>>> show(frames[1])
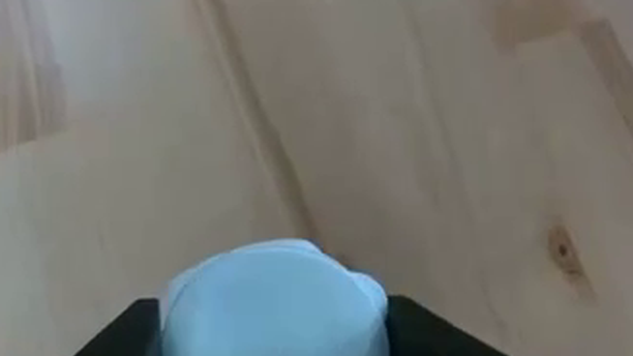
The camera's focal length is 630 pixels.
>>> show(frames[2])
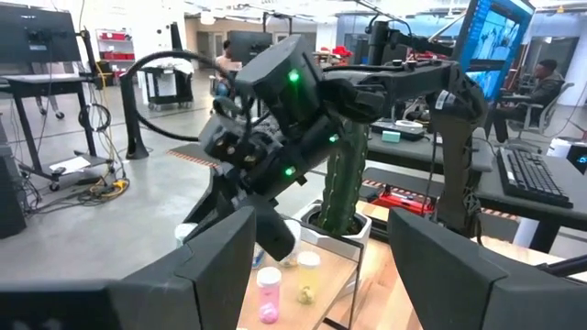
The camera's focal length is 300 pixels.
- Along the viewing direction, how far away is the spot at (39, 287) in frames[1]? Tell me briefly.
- 175 mm from the camera.
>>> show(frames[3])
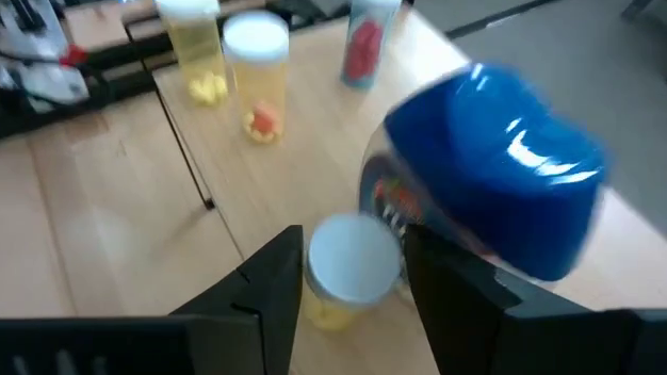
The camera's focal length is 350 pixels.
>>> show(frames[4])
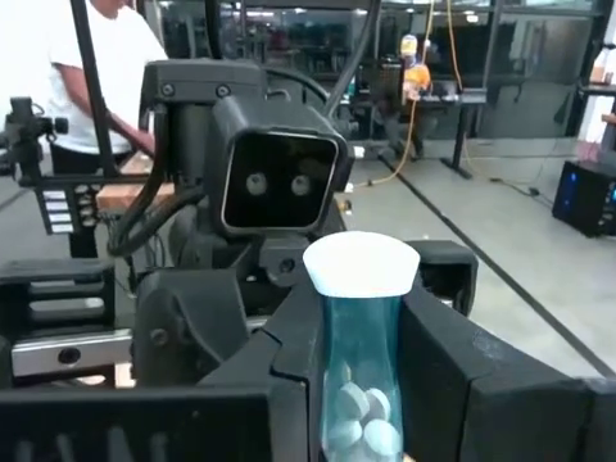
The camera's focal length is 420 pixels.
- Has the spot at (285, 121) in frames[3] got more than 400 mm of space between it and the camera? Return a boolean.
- False
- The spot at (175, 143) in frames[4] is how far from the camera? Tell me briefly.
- Roughly 210 mm from the viewpoint.
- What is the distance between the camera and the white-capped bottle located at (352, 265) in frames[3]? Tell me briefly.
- Roughly 96 mm from the viewpoint.
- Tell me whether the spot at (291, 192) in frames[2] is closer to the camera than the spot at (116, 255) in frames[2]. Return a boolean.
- False
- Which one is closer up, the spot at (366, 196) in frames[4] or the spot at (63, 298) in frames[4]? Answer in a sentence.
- That's the spot at (63, 298) in frames[4].
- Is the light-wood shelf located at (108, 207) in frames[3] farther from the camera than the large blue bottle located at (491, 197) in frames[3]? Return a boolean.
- True
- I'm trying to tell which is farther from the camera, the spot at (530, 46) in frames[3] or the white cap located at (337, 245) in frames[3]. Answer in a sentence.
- The spot at (530, 46) in frames[3] is further.
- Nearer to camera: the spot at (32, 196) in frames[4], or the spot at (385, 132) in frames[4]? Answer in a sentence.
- The nearer one is the spot at (32, 196) in frames[4].
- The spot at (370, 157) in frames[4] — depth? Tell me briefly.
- Looks like 4708 mm.
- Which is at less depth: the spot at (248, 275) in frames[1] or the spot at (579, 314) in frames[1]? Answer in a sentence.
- The spot at (248, 275) in frames[1] is closer.
